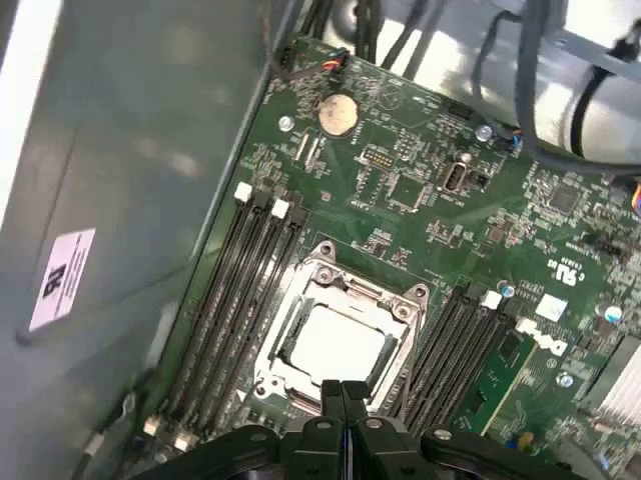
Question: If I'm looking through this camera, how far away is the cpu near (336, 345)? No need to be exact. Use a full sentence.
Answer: In camera coordinates, the cpu near (336, 345) has a depth of 219 millimeters.

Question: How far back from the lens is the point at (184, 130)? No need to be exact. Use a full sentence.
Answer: The camera is separated from the point at (184, 130) by 149 millimeters.

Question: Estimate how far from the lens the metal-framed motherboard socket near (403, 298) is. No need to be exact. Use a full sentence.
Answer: The picture puts the metal-framed motherboard socket near (403, 298) at a depth of 214 millimeters.

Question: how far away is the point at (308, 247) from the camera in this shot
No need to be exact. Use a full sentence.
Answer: The range from the camera to the point at (308, 247) is 220 millimeters.

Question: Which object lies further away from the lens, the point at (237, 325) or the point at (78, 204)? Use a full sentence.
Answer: Of the point at (237, 325) and the point at (78, 204), the one with the larger depth is the point at (237, 325).

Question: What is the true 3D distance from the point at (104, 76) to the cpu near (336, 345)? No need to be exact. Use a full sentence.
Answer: The distance separating the point at (104, 76) and the cpu near (336, 345) is roughly 170 millimeters.

